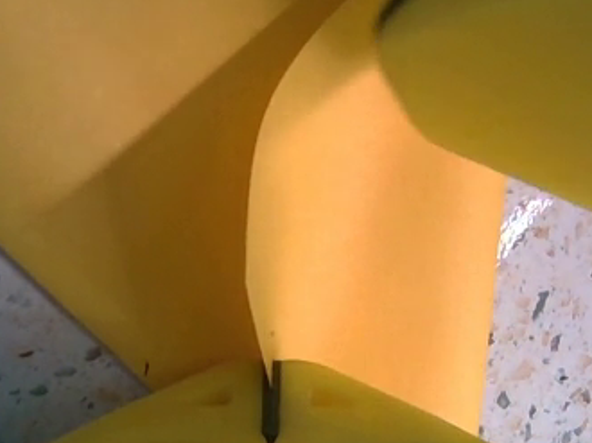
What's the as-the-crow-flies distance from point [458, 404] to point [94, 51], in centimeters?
8.0 centimeters

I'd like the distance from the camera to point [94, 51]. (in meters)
0.078 meters

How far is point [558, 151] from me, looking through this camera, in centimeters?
6.6 centimeters

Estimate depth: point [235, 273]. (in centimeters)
9.1 centimeters

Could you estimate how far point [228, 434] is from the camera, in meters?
0.072 meters

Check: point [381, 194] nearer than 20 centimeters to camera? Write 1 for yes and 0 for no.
1

